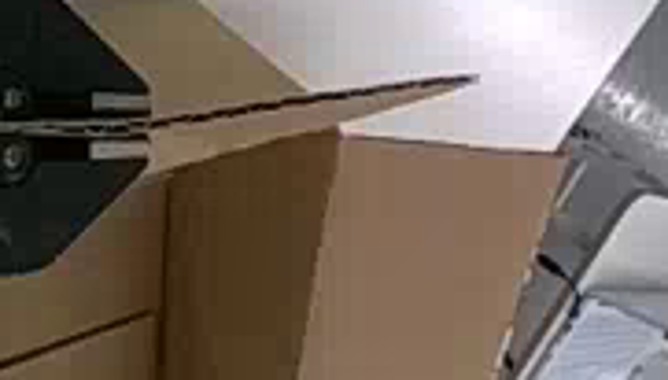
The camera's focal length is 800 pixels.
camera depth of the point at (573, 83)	51.1 cm
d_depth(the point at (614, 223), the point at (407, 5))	58.0 cm
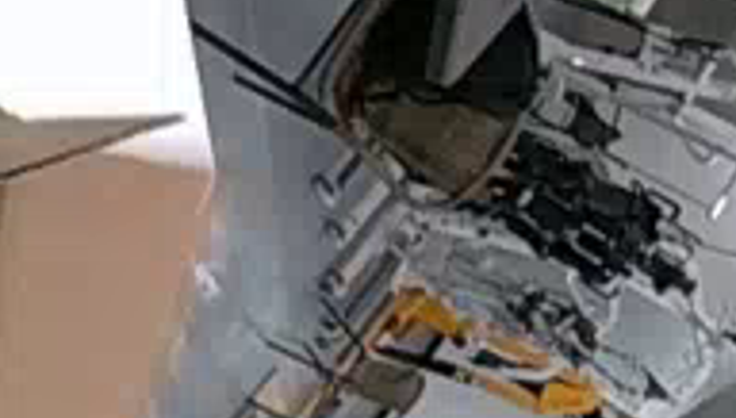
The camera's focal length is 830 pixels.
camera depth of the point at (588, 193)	287.4 cm
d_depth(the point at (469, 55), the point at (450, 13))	18.3 cm
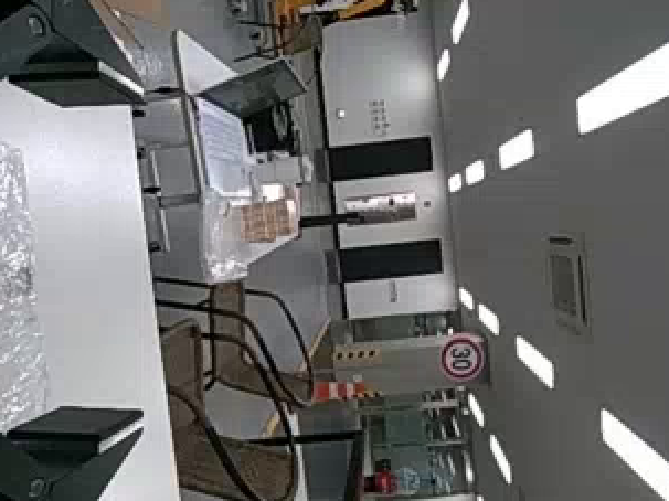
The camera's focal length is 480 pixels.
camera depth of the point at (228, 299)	205.3 cm
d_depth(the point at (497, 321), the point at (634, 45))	417.2 cm
